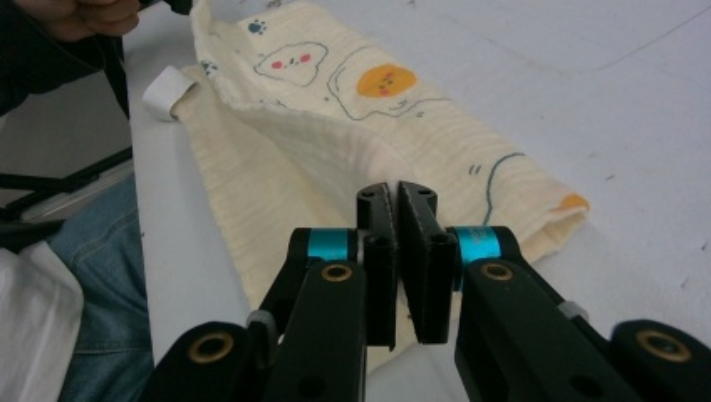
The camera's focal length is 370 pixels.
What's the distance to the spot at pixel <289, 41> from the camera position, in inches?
12.3 in
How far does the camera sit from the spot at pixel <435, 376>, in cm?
13.4 cm
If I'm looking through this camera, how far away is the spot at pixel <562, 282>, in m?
0.143 m
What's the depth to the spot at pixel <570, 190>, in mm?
157 mm
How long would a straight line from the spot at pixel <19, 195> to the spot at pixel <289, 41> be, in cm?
163.0 cm
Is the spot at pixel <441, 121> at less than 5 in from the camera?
no
